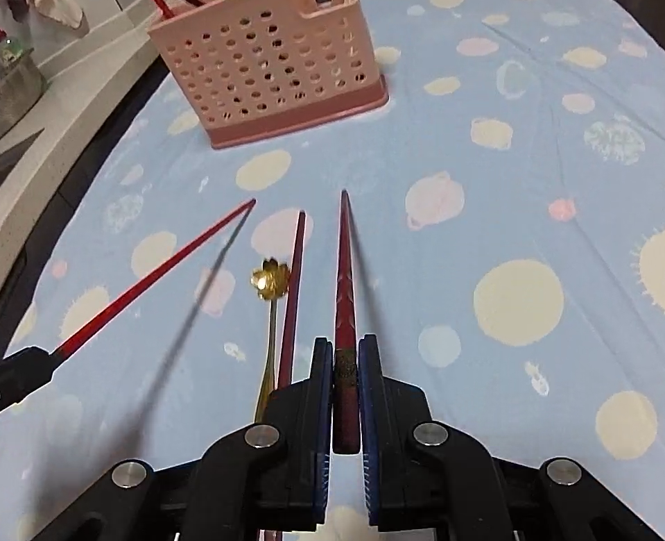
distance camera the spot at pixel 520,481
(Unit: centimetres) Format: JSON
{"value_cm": 6.7}
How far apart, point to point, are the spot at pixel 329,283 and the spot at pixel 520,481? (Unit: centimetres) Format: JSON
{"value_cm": 20.9}
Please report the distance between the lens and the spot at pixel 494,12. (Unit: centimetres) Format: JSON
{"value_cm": 42.9}
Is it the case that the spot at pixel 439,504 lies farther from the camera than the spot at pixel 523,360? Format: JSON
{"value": false}
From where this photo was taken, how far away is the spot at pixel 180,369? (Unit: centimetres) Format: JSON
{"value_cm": 26.9}
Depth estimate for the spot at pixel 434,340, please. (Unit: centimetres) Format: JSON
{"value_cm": 22.6}
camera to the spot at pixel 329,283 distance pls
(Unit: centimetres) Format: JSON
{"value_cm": 27.1}
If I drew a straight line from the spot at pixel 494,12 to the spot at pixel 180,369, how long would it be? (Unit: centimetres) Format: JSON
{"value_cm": 50.6}
